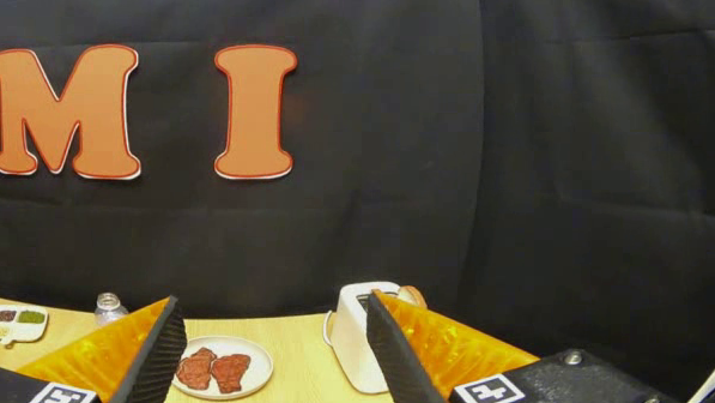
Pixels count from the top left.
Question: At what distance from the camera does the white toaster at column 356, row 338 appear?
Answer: 23.4 inches.

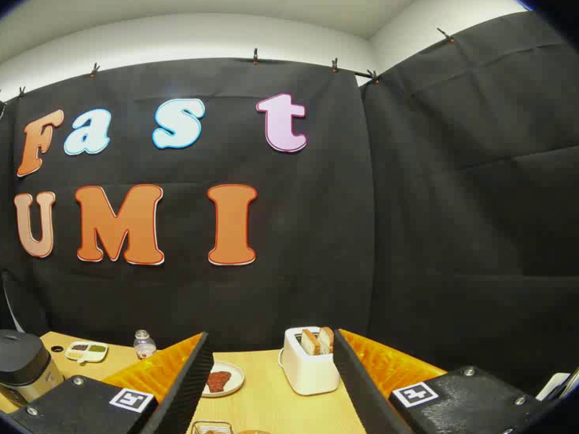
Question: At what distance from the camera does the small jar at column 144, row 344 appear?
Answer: 20.2 inches.

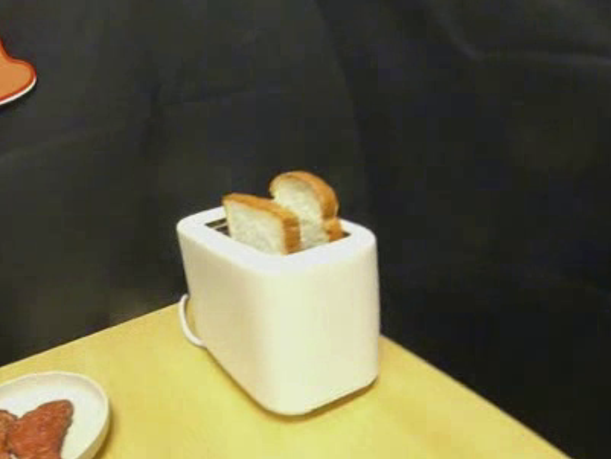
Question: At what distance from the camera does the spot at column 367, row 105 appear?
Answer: 29.8 inches.

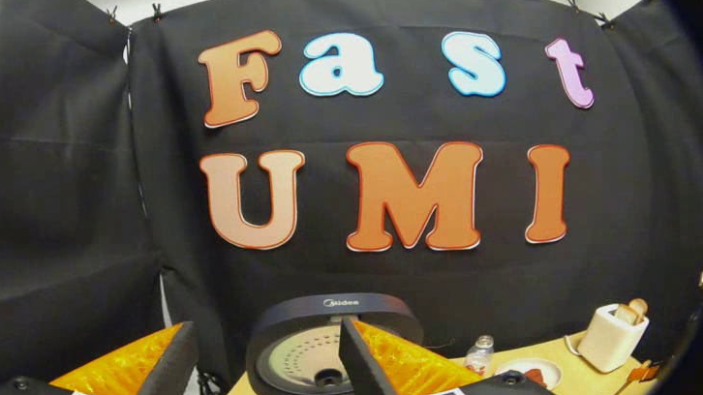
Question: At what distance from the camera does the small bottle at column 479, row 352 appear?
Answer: 22.5 inches.

